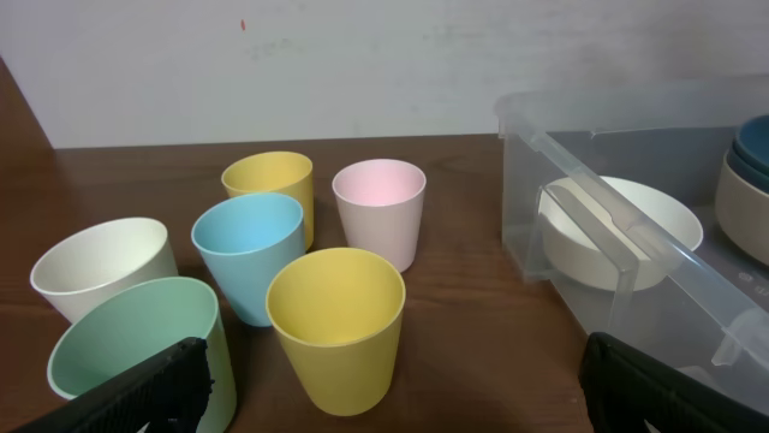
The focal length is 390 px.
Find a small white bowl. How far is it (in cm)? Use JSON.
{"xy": [578, 259], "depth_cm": 26.3}
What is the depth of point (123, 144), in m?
0.599
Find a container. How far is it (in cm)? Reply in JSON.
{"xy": [647, 134], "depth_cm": 34.7}
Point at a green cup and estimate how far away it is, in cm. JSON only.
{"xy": [164, 312], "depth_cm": 23.3}
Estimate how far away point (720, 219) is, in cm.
32.6
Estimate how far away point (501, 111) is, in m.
0.307
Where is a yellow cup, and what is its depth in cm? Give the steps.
Position in the image: (338, 290)
Edges: (312, 252), (383, 394)
Apparent span = √((383 - 312)² + (394 - 252)²) = 159 px
Actual span ≈ 9.7 cm
Distance from the camera = focal length · actual span / apparent span = 390 · 9.7 / 159 = 23.8 cm
